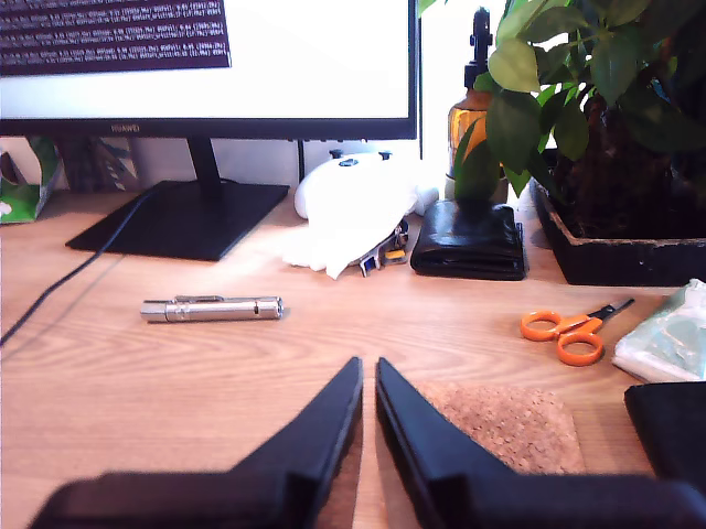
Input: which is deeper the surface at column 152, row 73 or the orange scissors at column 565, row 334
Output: surface at column 152, row 73
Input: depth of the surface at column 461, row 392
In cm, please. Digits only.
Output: 30.3
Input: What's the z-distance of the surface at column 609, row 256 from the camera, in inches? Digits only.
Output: 15.0
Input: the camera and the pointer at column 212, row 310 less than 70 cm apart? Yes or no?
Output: yes
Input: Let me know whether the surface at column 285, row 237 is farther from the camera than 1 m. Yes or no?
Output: no
